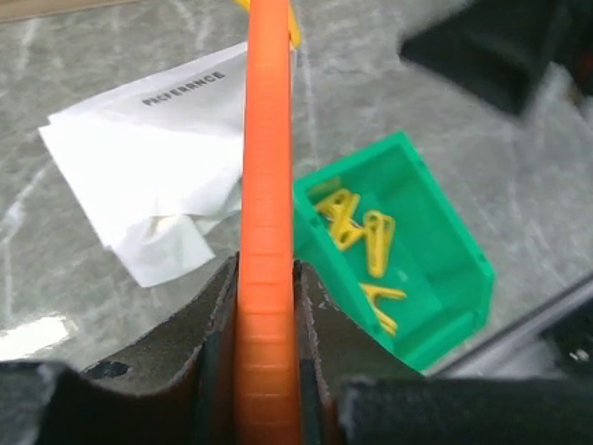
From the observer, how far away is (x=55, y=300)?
0.404 meters

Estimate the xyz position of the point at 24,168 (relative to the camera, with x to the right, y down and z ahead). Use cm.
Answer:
(-21.9, -4.4, 42.7)

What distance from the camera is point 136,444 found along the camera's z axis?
0.052 meters

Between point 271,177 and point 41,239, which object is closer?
point 271,177

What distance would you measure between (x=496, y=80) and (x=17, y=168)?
1.190ft

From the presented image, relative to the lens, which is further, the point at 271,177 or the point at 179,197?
the point at 179,197

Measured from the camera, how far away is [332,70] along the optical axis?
1.805ft

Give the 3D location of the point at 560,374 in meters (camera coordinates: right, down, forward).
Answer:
(0.252, 0.145, 0.514)

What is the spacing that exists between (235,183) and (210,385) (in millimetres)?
403

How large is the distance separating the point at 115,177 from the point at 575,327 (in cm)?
45.1

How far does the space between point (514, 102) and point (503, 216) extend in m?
0.334

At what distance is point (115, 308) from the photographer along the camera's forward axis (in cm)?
41.4

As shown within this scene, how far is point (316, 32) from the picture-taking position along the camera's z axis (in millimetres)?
560

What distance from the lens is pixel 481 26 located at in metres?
0.250

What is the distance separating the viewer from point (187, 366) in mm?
76

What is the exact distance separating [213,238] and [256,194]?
13.38 inches

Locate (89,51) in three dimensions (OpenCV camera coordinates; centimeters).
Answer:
(-18.6, -15.4, 47.5)

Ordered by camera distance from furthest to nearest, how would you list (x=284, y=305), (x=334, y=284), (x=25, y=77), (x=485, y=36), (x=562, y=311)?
(x=562, y=311), (x=25, y=77), (x=334, y=284), (x=485, y=36), (x=284, y=305)

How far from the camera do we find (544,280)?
546mm

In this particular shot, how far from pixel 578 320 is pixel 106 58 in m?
0.512

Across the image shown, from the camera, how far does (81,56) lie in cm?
47.2

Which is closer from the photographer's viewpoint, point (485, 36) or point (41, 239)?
point (485, 36)

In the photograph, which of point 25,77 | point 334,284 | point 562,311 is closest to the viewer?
point 334,284
